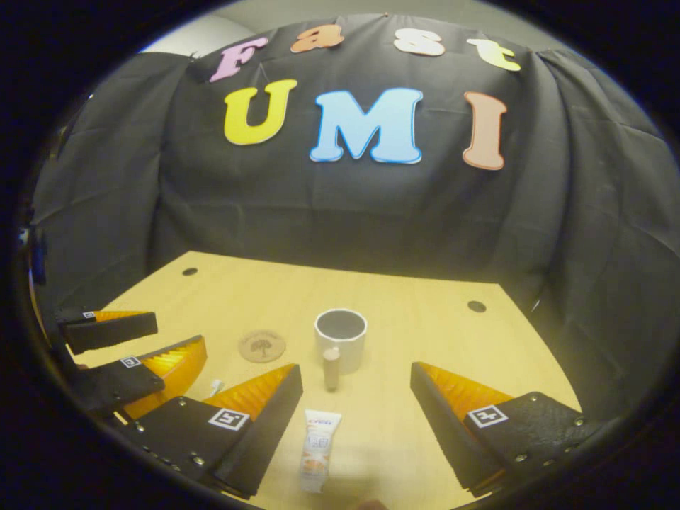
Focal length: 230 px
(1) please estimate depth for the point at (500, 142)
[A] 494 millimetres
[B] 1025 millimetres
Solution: [A] 494 millimetres
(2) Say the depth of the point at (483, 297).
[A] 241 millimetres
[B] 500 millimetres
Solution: [B] 500 millimetres
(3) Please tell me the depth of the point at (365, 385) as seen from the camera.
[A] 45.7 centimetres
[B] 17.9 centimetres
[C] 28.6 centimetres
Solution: [C] 28.6 centimetres
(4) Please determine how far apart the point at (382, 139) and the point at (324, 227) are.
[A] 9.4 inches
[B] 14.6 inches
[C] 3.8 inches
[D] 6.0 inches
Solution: [B] 14.6 inches
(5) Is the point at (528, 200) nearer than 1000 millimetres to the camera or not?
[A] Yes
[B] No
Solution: [A] Yes
